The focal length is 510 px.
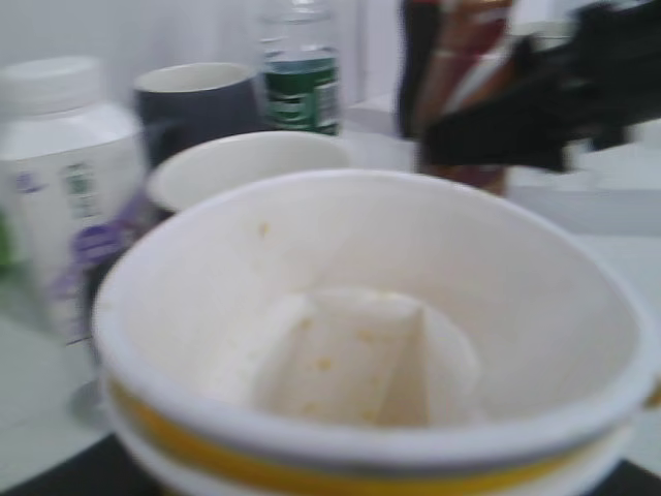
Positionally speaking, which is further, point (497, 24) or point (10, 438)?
point (497, 24)

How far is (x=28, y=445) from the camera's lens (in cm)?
19.1

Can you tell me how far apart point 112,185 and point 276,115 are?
0.181 metres

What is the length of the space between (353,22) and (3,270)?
37.7 centimetres

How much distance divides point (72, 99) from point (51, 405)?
0.405ft

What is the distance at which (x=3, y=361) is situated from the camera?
0.756 ft

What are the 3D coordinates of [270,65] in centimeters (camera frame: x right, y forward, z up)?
(-4.3, 36.4, 11.8)

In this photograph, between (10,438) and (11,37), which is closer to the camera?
(10,438)

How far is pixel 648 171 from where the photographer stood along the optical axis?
361 mm

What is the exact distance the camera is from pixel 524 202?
33.3 centimetres

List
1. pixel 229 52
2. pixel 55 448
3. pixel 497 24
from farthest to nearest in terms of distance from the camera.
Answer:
pixel 229 52
pixel 497 24
pixel 55 448

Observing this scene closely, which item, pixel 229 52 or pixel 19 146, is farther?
pixel 229 52

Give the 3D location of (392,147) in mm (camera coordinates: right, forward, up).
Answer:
(53, 434, 71)

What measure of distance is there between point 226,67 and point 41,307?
199 mm

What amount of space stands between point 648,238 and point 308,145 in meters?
0.203

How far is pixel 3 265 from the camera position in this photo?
0.938 ft

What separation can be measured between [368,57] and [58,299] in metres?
0.410

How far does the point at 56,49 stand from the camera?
0.347m

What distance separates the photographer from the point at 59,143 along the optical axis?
203 mm

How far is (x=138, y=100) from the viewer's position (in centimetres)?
31.7

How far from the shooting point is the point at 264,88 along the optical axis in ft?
1.226

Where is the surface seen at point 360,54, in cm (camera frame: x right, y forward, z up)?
(3.2, 52.9, 18.3)

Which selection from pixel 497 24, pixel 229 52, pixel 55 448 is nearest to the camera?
pixel 55 448
